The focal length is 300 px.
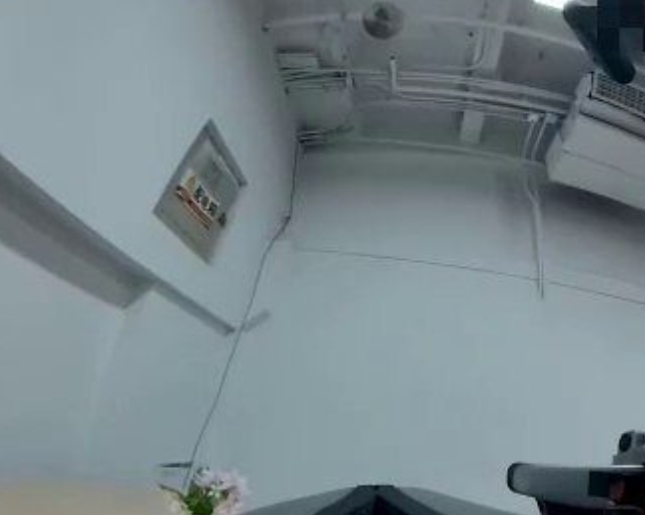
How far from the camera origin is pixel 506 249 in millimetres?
1786

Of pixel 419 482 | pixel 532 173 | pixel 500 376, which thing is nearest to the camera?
pixel 419 482

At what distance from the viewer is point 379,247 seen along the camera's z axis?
77.35 inches

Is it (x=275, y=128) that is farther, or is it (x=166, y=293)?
(x=275, y=128)

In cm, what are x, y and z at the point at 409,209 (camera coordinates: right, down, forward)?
(59.5, -34.9, 207.7)

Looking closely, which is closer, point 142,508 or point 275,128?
point 142,508

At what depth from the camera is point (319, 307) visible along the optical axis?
1.819 meters

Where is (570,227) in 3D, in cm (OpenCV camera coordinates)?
(176.0, -31.5, 177.6)

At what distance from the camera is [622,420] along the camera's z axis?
1.045 m

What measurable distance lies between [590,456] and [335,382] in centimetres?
156.1

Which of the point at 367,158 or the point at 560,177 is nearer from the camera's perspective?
the point at 560,177

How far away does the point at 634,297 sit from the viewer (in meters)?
1.417

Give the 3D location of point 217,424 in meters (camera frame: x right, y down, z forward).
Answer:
(-0.642, 0.936, 1.537)

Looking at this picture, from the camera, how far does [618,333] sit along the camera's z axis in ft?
4.355

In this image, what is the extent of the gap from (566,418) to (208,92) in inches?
98.32

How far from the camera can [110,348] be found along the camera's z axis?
108.9 cm

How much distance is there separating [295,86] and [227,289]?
1.455 metres

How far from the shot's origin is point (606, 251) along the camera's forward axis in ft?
5.343

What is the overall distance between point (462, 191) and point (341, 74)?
1153mm

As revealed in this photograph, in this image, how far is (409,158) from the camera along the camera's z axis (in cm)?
232.5

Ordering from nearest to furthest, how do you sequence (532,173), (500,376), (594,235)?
1. (500,376)
2. (594,235)
3. (532,173)

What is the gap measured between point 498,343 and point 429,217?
0.968m

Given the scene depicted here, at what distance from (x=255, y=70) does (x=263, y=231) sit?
0.972m
